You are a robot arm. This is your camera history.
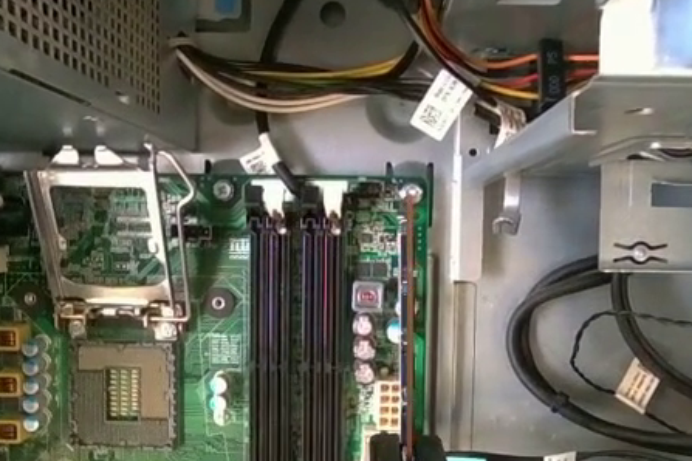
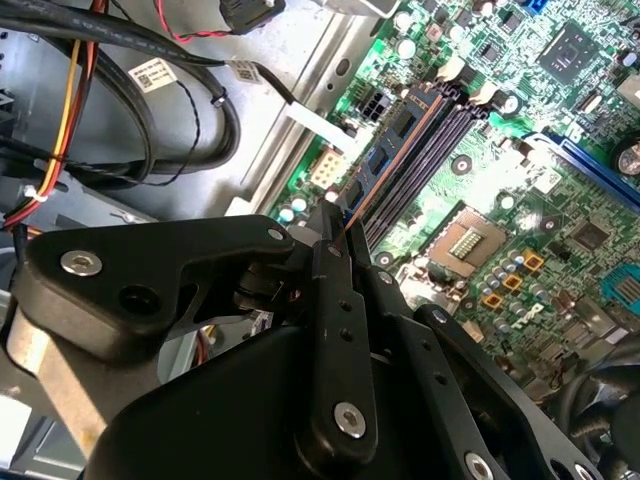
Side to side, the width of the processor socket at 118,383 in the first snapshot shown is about 4.1 cm.
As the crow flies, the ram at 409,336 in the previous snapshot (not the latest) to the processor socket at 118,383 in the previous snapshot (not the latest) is 11.6 cm.
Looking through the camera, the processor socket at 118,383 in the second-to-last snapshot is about 24.0 cm away.
